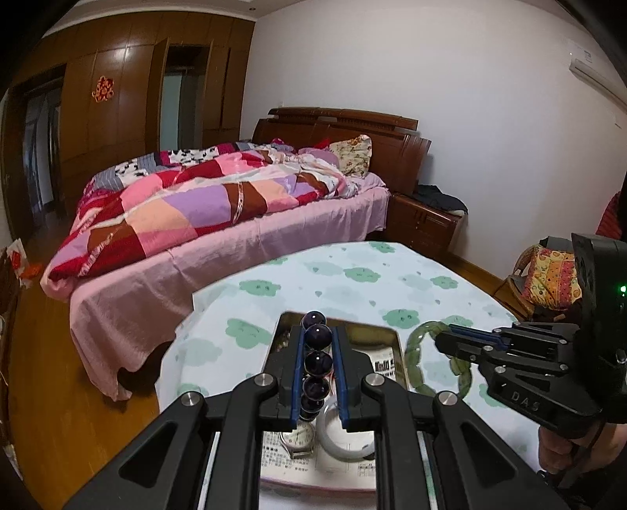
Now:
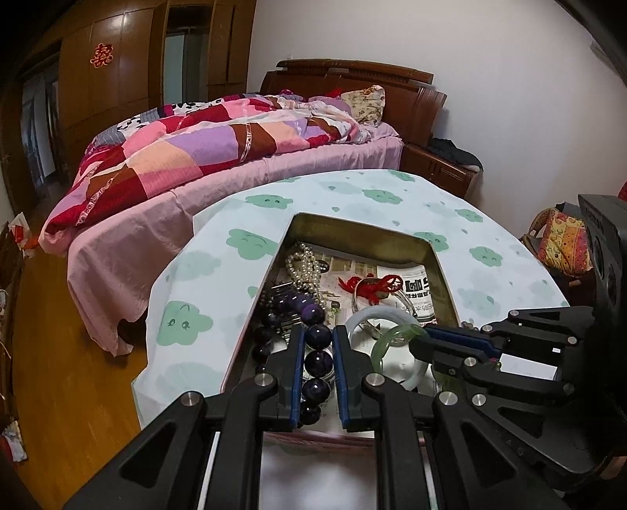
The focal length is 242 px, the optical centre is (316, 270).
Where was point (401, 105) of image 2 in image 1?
[387, 154]
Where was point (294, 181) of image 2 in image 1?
[281, 263]
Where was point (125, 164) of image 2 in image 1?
[124, 218]
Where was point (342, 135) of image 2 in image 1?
[330, 191]
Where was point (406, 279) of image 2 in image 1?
[376, 360]
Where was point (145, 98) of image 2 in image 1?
[142, 140]
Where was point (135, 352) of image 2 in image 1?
[134, 399]
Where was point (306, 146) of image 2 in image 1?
[295, 205]
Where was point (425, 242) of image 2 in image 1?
[393, 331]
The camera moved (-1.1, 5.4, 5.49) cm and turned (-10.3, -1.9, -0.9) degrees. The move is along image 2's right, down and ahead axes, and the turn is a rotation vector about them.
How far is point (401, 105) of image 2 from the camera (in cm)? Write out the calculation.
Match in image 1: (387, 154)
Lens distortion: too large to triangulate
Depth ≈ 138.8 cm
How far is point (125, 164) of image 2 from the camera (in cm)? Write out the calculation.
Match in image 1: (124, 218)
Lens distortion: too large to triangulate
Depth ≈ 57.1 cm
